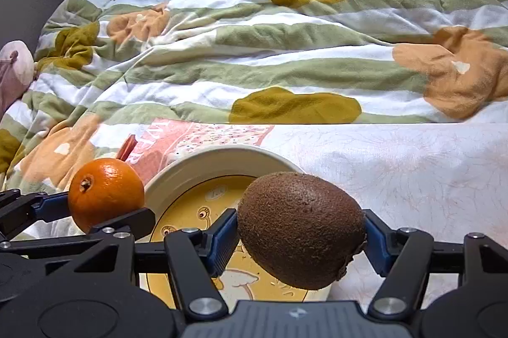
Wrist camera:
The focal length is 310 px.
How wide do my fingers need to spread to hold the brown kiwi located at <301, 227>? Report lengths in inches.
2.0

Find the depth of the white cloth located at <481, 177>. Report lengths in inches.
10.0

Please report the distance between the lens and the brown kiwi located at <301, 227>. Report lengths in inches.
4.3

